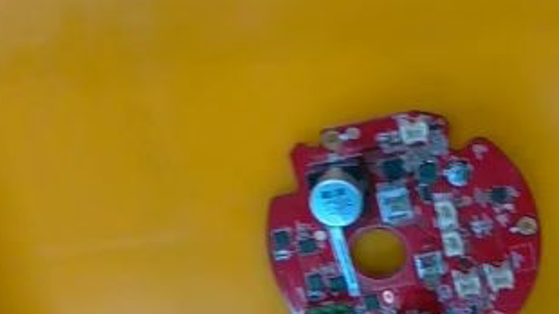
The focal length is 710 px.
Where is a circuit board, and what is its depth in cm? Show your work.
Location: (467, 237)
Endpoints: (274, 199), (533, 282)
Apparent size = √((533 - 274)² + (282 - 199)²) = 272 px
Actual size ≈ 9.1 cm
Distance = focal length · actual size / apparent size = 710 · 9.1 / 272 = 23.8 cm
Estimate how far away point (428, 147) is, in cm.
22.2
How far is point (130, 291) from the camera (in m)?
0.242
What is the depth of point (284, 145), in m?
0.228
